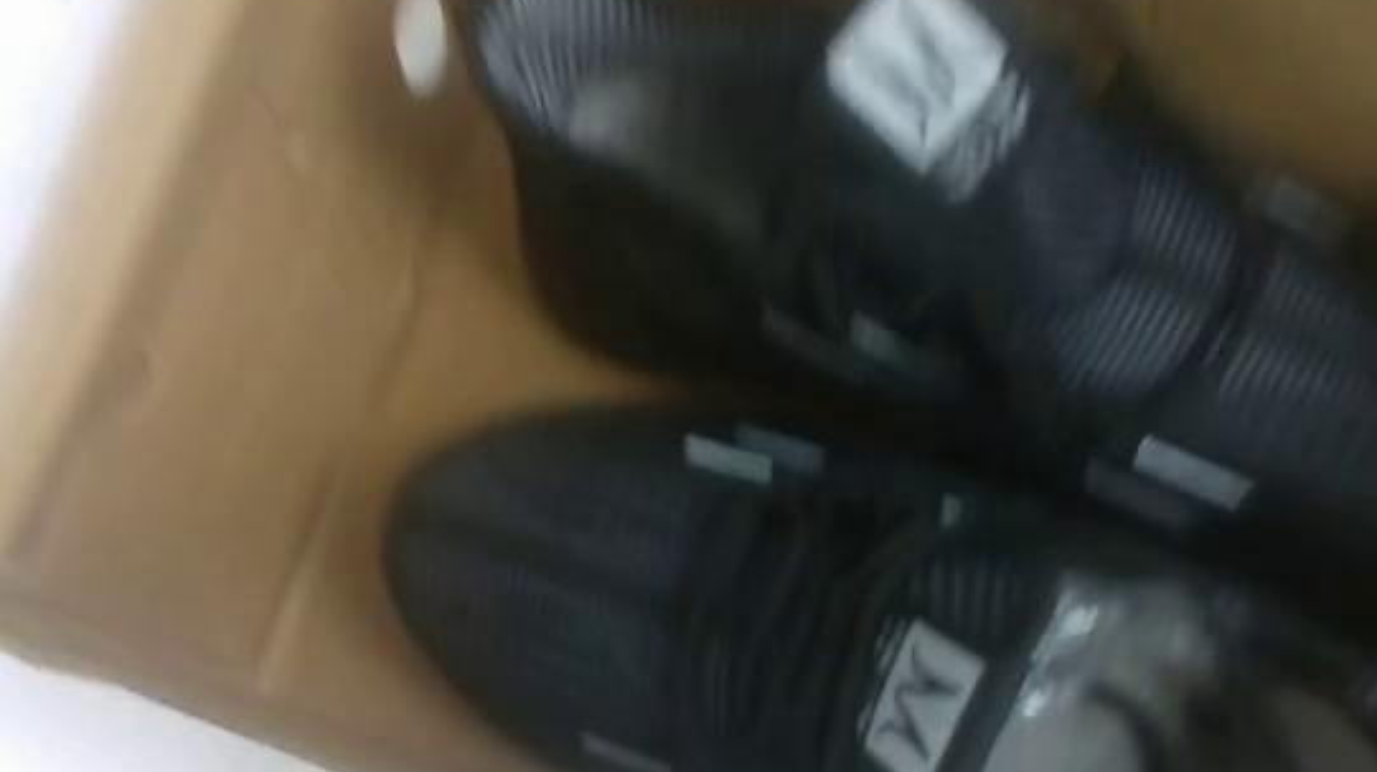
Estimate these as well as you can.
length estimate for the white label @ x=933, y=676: 3 centimetres.
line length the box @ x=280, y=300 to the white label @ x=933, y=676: 18 centimetres.
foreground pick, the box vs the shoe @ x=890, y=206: The shoe.
